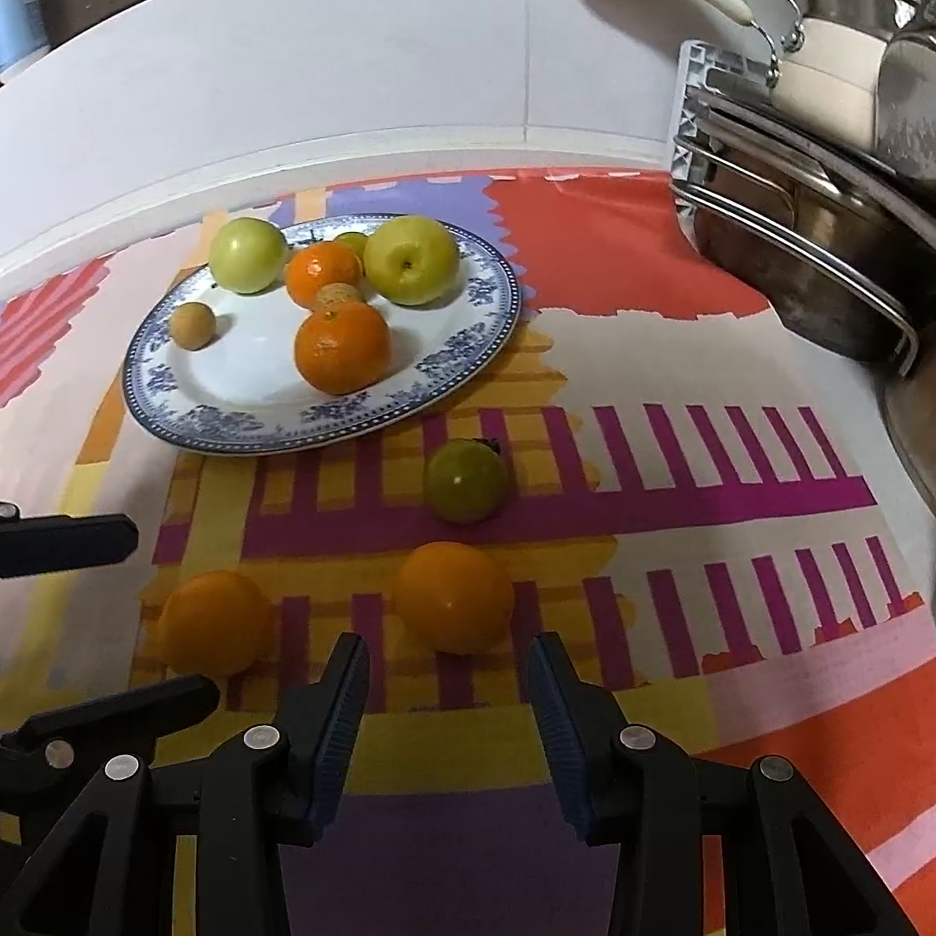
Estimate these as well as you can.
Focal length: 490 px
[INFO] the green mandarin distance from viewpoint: 15.7 centimetres
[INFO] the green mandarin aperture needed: 2.9 centimetres
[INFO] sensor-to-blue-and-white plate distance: 20.6 centimetres
